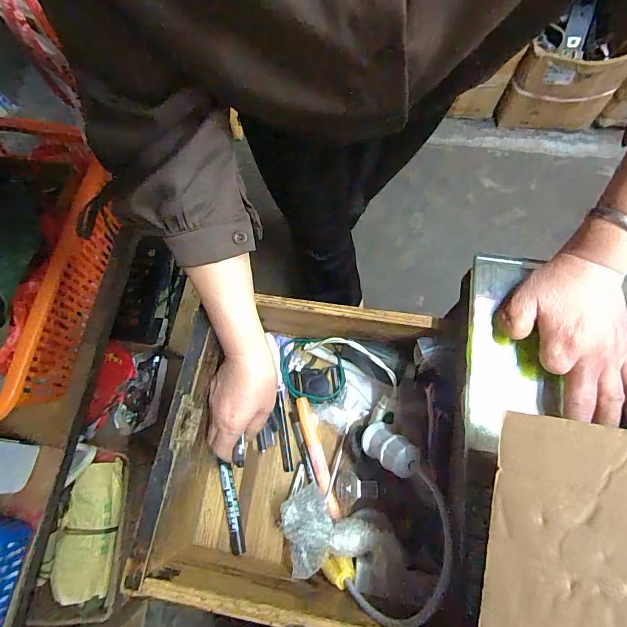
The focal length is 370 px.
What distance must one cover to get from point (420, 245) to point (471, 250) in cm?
15.8

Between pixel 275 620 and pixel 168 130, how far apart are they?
40.8cm

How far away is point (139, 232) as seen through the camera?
0.81m

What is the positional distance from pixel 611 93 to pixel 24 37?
1.58m

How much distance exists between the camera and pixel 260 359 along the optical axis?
1.252 feet

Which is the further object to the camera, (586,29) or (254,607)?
(586,29)

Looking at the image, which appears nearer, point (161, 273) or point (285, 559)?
point (285, 559)

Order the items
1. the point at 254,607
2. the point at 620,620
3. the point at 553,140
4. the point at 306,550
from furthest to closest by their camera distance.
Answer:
the point at 553,140
the point at 306,550
the point at 254,607
the point at 620,620

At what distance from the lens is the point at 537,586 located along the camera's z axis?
0.22 meters

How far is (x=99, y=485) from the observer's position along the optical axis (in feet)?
2.52

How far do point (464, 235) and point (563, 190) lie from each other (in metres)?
0.41

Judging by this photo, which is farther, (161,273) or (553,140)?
(553,140)

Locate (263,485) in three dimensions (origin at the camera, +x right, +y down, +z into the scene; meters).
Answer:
(-0.060, 0.207, 0.450)

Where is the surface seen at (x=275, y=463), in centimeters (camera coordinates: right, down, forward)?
(-4.7, 18.2, 45.5)

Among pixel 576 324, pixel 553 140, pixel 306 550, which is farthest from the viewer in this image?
pixel 553 140

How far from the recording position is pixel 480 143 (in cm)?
134.6

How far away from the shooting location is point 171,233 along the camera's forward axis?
329 mm

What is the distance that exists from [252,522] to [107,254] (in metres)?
0.56

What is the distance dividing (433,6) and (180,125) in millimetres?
194

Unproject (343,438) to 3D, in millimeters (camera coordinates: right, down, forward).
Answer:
(36, 150, 447)

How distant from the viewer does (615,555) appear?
0.663 feet

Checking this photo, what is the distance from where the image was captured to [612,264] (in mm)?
284

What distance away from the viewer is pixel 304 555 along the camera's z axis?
0.39m
